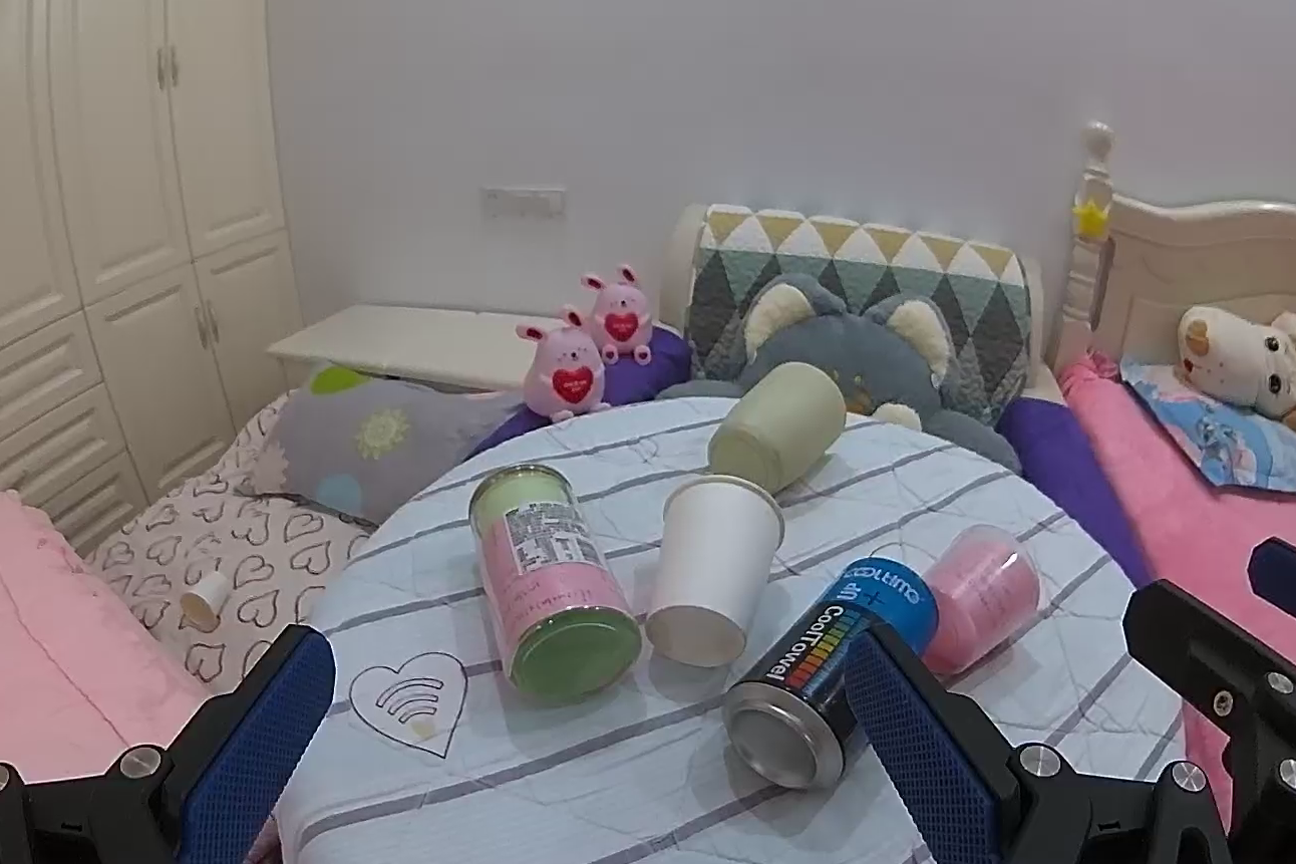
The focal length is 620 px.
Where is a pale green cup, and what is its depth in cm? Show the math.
Position in the image: (777, 426)
Edges: (743, 397), (813, 467)
Size in pixels = √((813 − 743)² + (467 − 397)²) = 99 px
Actual size ≈ 7.2 cm
Distance from the camera = focal length × actual size ÷ size in pixels = 620 × 7.2 ÷ 99 = 45.1 cm
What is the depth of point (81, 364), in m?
1.223
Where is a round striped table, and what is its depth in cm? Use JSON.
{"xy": [600, 846], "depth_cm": 21.7}
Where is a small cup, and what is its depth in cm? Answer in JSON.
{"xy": [206, 597], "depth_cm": 86.5}
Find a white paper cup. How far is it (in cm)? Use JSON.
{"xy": [715, 570], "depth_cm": 29.4}
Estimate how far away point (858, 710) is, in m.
0.100
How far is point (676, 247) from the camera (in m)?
1.147
